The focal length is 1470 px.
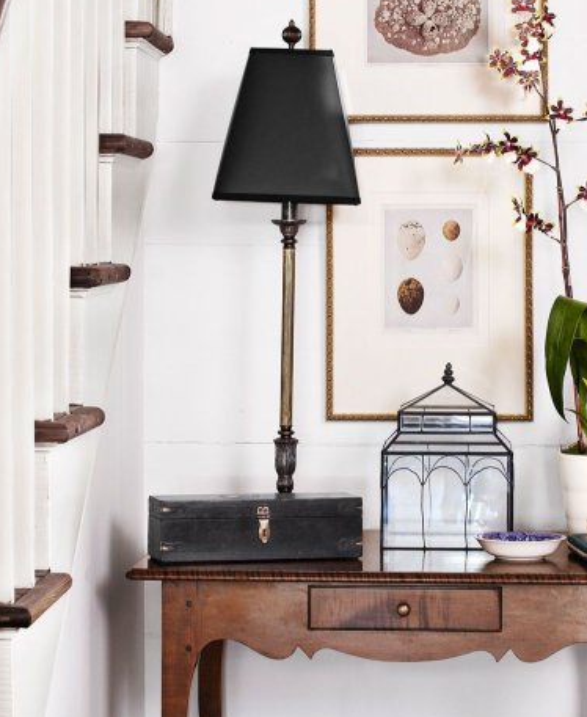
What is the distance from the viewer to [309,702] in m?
2.86

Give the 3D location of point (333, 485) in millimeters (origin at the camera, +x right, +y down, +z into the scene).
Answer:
(78, 245, 2857)

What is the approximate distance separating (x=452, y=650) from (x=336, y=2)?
1.23 metres

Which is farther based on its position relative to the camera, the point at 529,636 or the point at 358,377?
the point at 358,377

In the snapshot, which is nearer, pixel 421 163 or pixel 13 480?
pixel 13 480

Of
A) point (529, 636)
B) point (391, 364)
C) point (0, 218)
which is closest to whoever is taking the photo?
point (0, 218)

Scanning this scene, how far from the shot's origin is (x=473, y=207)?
281 centimetres

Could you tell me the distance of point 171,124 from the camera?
9.29 ft

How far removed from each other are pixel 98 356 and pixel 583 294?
0.99m

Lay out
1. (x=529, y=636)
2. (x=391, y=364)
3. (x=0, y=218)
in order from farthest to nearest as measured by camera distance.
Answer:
(x=391, y=364) → (x=529, y=636) → (x=0, y=218)

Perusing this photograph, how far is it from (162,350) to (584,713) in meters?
1.06

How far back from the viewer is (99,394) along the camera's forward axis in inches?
90.4

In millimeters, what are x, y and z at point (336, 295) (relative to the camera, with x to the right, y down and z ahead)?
(83, -121, 2833)

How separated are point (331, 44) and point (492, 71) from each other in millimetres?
312

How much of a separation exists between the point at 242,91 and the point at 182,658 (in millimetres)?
959

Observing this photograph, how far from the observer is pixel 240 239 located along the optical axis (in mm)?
2850

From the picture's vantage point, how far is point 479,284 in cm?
282

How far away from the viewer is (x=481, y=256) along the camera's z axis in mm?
2815

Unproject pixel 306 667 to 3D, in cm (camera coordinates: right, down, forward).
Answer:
(3, 59, 285)

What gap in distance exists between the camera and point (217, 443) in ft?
9.41

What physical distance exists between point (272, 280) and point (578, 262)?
59 centimetres

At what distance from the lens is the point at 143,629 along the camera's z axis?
2.90 meters

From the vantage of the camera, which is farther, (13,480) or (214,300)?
(214,300)
